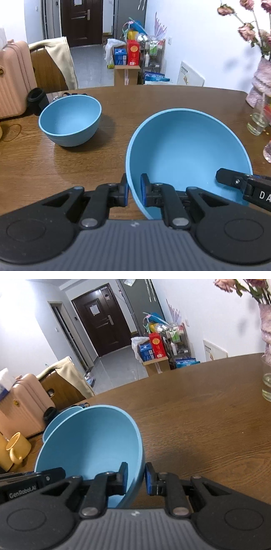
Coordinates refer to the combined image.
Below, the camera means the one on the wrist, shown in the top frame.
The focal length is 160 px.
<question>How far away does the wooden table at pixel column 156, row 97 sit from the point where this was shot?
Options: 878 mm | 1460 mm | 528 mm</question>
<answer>528 mm</answer>
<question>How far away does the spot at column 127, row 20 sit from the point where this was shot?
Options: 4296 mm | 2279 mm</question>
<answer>2279 mm</answer>
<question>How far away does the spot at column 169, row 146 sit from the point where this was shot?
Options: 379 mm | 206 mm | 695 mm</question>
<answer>206 mm</answer>
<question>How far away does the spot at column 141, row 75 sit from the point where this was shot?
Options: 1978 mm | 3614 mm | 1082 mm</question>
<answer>1978 mm</answer>
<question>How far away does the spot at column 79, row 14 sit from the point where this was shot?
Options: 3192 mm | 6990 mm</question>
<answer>3192 mm</answer>
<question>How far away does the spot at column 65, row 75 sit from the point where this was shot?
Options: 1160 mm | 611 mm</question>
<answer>611 mm</answer>
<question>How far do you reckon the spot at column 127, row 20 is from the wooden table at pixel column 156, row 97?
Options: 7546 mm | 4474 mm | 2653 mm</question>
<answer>2653 mm</answer>
